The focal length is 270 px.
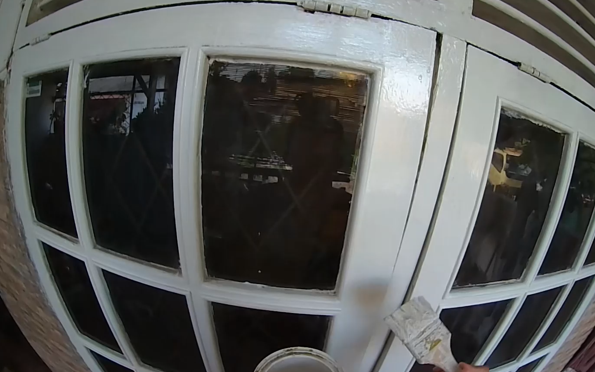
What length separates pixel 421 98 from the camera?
0.302 meters

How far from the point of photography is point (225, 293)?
0.388 metres

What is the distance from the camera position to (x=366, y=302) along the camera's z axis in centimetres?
39.1

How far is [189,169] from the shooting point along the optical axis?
0.334 meters

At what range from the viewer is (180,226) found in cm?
36.1

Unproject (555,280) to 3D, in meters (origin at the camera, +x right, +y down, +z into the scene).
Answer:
(0.628, 0.249, 0.394)

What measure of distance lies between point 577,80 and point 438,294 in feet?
1.679

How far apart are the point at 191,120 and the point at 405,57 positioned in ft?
0.931

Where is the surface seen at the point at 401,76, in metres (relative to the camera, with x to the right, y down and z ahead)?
(0.126, -0.136, 0.294)

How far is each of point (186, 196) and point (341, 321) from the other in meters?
0.311

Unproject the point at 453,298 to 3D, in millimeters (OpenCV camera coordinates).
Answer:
(272, 207, 388)

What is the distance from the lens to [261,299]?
1.273 feet

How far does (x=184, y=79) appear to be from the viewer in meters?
0.303

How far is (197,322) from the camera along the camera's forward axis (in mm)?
415

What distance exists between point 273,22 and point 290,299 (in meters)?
0.388

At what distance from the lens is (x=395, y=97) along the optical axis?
11.87 inches

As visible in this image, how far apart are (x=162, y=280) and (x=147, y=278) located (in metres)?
0.031
